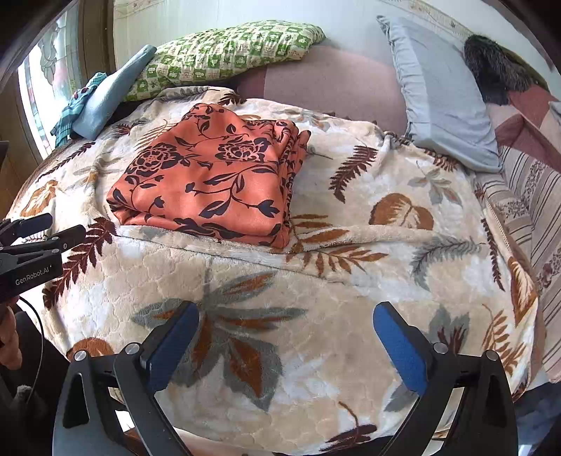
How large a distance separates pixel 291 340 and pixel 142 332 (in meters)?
0.148

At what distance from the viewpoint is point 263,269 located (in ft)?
0.748

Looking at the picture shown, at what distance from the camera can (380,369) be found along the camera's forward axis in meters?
0.175

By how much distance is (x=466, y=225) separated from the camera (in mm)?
334

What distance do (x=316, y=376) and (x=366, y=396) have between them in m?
0.060

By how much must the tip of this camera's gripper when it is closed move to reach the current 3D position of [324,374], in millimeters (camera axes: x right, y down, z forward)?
(37, 89, 42)

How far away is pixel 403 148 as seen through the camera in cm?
44.4

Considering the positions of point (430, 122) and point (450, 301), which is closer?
point (450, 301)

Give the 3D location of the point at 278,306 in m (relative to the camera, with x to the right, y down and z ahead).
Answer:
(-0.006, 0.066, 0.207)

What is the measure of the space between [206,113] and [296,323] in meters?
0.320

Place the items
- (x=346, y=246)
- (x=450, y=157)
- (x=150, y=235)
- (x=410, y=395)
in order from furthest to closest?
1. (x=450, y=157)
2. (x=346, y=246)
3. (x=150, y=235)
4. (x=410, y=395)

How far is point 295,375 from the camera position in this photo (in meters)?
0.169

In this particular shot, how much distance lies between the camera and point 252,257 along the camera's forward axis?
0.753 ft

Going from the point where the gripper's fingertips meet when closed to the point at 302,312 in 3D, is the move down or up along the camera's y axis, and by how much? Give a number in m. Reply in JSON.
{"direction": "down", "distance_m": 0.035}

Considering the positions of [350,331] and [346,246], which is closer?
[350,331]

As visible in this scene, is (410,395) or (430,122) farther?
(430,122)

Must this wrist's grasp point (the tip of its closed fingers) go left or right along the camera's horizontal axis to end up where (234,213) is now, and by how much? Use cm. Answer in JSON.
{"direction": "left", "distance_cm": 5.0}

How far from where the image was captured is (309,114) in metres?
0.482

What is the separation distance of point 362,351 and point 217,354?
0.462 ft

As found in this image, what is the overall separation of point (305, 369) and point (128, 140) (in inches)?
20.77

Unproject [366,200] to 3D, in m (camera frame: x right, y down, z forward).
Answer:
(0.134, -0.065, 0.331)

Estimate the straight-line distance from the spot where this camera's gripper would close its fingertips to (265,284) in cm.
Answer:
9.3

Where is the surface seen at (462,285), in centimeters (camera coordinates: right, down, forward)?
(27.6, 7.0, 24.4)

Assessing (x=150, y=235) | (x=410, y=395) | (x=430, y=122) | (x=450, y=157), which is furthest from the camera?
(x=450, y=157)

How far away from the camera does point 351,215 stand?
305 mm

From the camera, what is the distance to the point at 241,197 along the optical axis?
0.212 meters

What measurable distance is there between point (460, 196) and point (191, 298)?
1.908 feet
